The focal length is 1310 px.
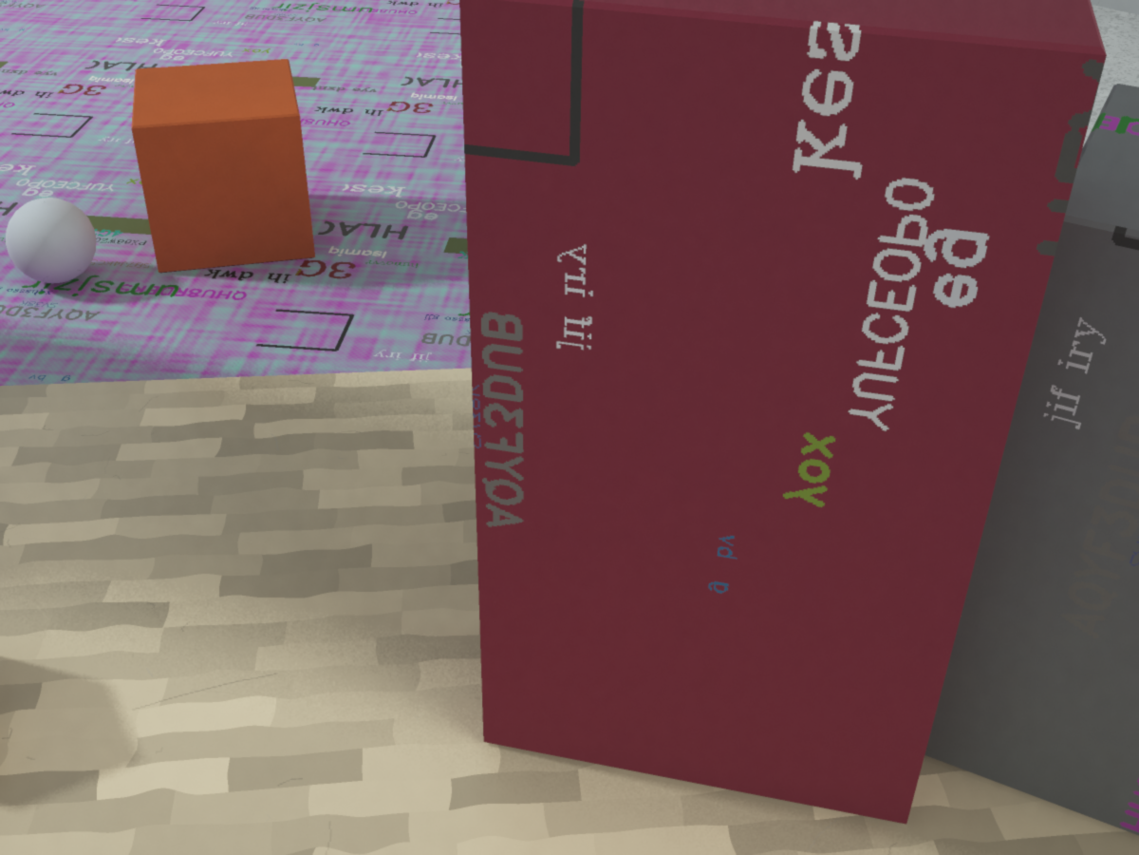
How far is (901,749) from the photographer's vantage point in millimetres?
259

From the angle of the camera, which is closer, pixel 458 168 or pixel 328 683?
pixel 328 683

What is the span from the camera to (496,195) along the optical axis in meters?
0.21

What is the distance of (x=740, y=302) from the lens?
0.691 ft

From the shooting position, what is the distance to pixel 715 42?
0.19m

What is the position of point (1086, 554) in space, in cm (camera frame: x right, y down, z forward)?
(9.5, 2.3, 24.1)

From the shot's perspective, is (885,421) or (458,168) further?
(458,168)

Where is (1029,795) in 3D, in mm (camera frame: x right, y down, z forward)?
(98, 78, 279)

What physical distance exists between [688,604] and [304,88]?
1.405 ft

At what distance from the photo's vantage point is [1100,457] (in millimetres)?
230

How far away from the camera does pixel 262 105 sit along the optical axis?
0.45 metres

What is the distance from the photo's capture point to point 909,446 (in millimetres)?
219

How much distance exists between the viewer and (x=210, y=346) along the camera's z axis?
42.2 centimetres

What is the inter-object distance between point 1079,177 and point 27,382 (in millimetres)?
313

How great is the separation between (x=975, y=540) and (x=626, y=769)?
0.10 meters

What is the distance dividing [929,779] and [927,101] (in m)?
0.16

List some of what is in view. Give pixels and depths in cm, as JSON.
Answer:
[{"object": "block", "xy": [222, 164], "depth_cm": 44.3}]

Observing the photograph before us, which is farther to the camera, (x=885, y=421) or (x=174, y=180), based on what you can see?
(x=174, y=180)
